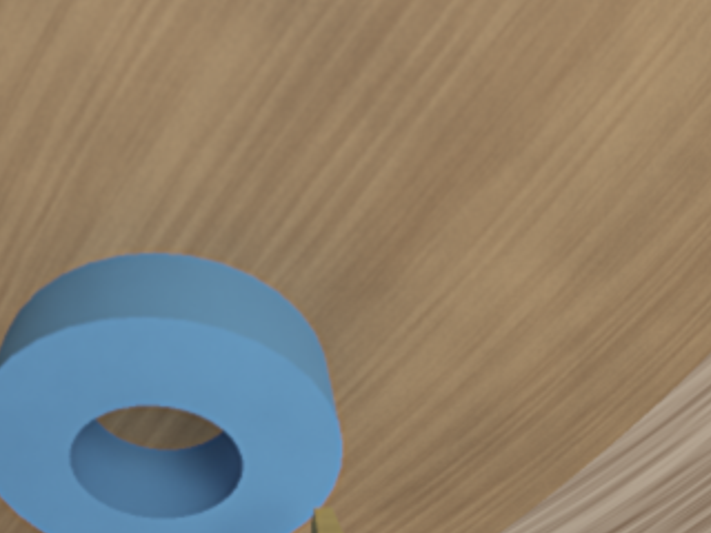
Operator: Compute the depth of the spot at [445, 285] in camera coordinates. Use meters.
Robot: Approximately 0.121 m
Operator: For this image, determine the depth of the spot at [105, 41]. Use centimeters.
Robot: Approximately 8.6 cm
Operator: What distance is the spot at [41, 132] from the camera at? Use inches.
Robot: Approximately 3.6 in
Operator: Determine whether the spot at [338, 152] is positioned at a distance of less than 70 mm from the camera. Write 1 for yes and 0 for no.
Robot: 0
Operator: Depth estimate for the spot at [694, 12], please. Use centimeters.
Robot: Approximately 10.1 cm
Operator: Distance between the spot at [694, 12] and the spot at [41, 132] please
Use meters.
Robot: Approximately 0.115 m
